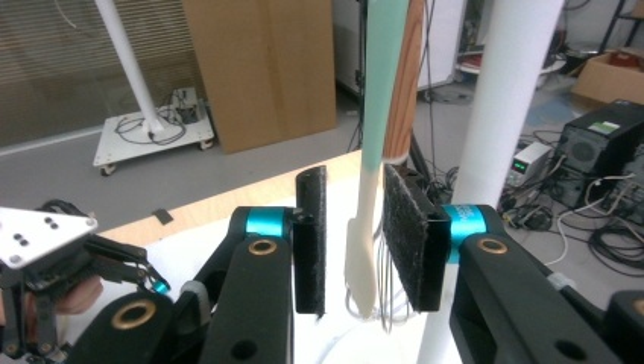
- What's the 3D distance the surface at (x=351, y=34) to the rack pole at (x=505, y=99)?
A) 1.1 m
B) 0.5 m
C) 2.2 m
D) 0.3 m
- C
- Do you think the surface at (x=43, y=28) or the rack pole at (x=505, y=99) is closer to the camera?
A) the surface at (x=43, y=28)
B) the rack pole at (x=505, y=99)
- B
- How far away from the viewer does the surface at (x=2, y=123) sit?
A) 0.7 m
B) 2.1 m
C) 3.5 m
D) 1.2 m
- B
